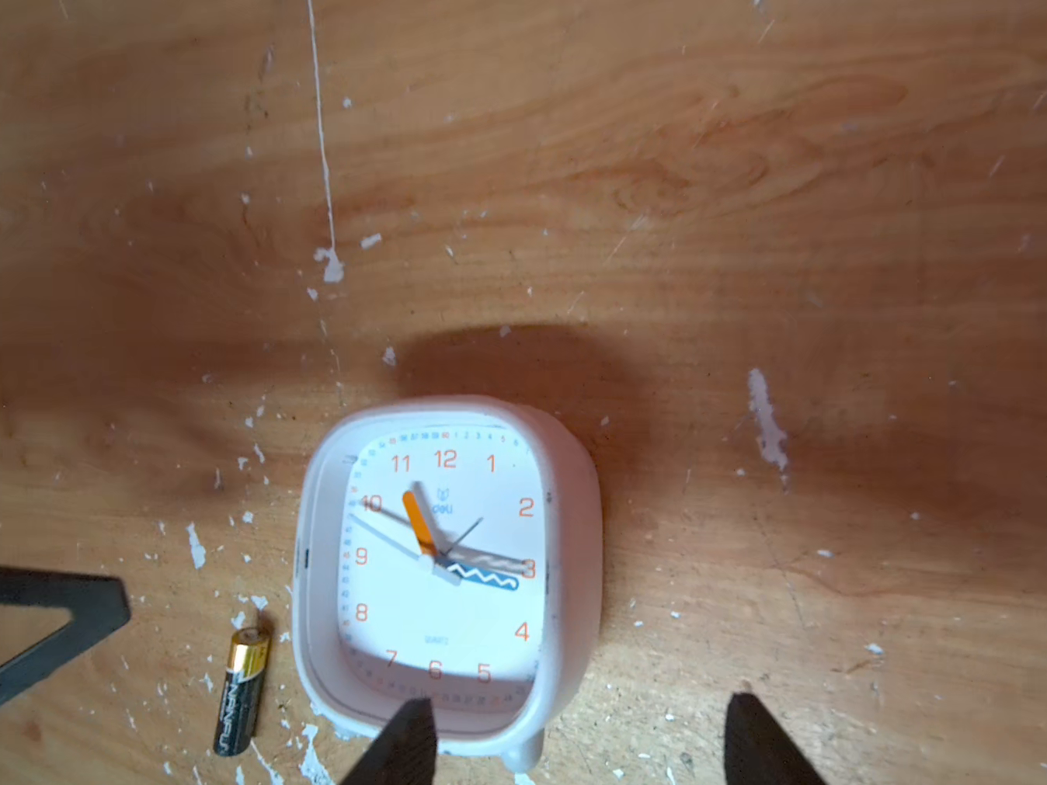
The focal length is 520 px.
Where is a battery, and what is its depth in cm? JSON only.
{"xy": [249, 641], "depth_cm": 22.3}
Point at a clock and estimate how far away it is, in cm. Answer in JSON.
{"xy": [451, 528], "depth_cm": 16.1}
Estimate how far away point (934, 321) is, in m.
0.142
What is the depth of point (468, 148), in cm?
19.2
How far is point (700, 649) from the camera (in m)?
0.166
